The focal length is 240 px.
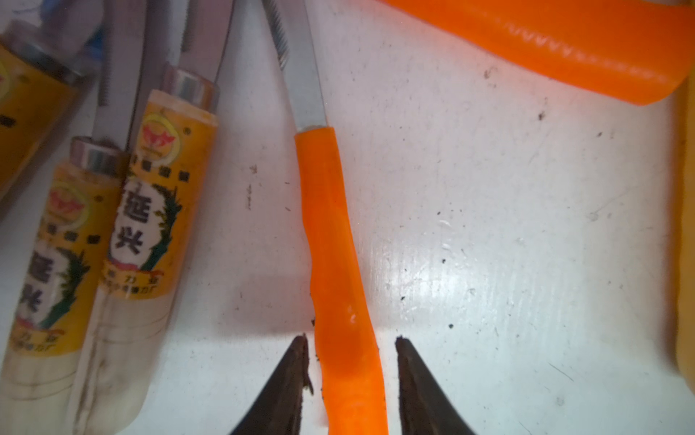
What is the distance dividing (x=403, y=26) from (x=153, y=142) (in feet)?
0.323

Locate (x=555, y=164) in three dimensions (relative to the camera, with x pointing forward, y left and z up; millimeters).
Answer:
(109, -94, 21)

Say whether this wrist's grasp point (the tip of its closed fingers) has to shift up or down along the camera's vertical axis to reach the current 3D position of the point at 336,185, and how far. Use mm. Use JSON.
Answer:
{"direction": "up", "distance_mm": 61}

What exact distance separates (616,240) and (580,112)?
64mm

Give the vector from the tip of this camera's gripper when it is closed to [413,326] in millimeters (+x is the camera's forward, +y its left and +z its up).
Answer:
(26, -33, -2)

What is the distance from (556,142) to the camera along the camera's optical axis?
107 millimetres

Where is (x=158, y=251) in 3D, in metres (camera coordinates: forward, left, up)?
(0.089, 0.069, -0.013)

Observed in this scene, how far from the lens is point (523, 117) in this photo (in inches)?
4.10

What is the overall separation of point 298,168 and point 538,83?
106 mm

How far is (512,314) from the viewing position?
0.124m

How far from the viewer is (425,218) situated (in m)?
0.110

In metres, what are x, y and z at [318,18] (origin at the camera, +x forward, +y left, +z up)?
(0.092, 0.011, 0.069)

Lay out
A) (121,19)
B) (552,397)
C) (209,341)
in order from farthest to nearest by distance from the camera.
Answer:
(552,397) → (209,341) → (121,19)

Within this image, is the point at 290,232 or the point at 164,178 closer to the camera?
the point at 164,178

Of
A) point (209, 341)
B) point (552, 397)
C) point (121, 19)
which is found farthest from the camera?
point (552, 397)

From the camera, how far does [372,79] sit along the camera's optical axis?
0.097 meters

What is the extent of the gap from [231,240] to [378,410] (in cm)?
9.4

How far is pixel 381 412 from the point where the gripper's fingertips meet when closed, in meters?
0.036

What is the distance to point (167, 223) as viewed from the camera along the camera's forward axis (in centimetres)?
8.8

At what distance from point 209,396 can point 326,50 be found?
0.158m

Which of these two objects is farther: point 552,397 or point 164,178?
point 552,397

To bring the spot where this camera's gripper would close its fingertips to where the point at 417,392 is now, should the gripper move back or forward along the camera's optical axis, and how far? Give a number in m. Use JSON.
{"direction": "back", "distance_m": 0.027}

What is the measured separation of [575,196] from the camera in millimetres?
113

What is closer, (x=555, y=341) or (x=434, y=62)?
(x=434, y=62)

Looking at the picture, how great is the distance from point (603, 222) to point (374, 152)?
116 mm

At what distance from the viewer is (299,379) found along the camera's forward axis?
0.083m

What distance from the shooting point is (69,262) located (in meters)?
0.086
